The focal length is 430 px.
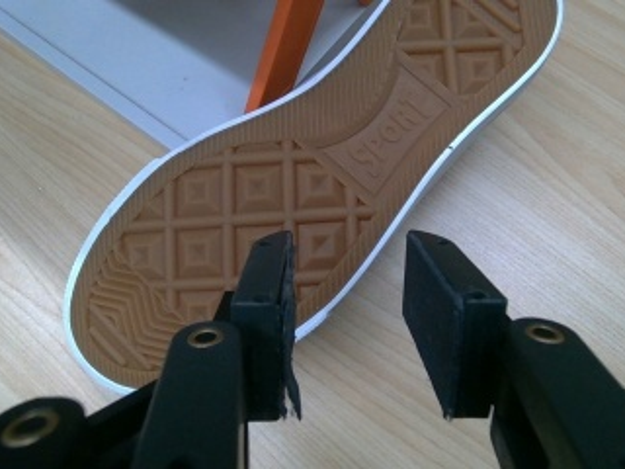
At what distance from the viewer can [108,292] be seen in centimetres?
17.3

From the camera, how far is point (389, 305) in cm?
20.9

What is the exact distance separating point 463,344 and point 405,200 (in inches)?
3.86

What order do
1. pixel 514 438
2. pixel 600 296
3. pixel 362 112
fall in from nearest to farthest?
pixel 514 438 → pixel 362 112 → pixel 600 296

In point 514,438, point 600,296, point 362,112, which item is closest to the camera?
point 514,438

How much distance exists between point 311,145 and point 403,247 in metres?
0.080

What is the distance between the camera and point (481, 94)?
170 millimetres

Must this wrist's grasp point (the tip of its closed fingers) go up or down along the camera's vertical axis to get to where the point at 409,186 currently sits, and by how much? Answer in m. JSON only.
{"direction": "up", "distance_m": 0.025}

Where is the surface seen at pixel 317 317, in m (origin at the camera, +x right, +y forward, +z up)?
(0.002, 0.162, -0.032)

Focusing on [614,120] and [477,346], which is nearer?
[477,346]

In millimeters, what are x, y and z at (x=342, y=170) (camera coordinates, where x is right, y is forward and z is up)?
(12, 168, 25)

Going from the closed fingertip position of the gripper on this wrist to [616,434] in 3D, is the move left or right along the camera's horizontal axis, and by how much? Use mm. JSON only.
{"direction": "right", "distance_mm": 26}

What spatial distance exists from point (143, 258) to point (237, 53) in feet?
0.442

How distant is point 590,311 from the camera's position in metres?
0.207

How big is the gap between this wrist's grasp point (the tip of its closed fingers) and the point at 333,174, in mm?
63

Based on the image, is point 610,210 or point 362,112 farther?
point 610,210

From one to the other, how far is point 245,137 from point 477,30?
106 millimetres

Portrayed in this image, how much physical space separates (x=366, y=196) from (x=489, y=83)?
0.069 meters

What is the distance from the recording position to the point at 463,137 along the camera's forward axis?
0.546ft

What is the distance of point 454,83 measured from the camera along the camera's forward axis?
171mm

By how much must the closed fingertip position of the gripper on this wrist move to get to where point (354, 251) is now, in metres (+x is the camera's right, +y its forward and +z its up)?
(0.006, 0.051, 0.000)

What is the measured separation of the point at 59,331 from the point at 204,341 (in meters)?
0.174

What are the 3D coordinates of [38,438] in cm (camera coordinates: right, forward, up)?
(-3.4, 5.3, -2.5)

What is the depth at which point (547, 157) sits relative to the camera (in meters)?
0.231

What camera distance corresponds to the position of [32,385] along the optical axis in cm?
20.0

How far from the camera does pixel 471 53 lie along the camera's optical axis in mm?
173
